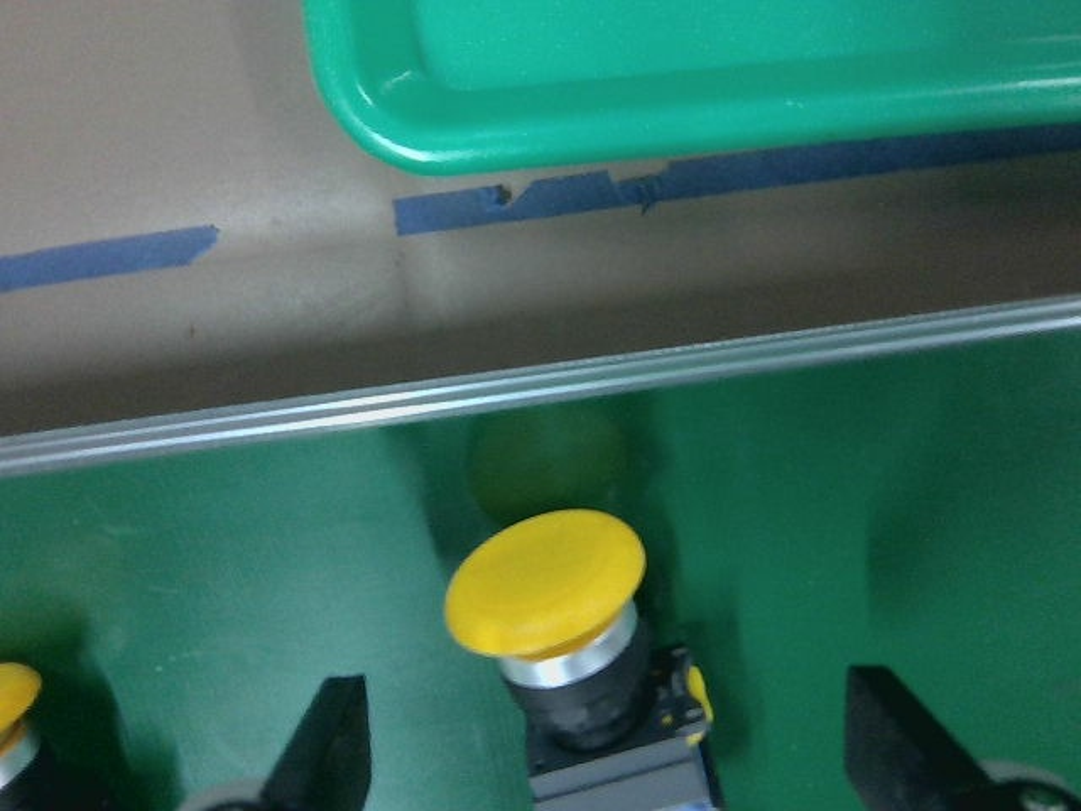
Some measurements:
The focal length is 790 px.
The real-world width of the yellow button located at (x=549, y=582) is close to 27 mm.
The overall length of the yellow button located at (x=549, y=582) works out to 41 mm.
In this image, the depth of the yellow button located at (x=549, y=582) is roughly 152 mm.
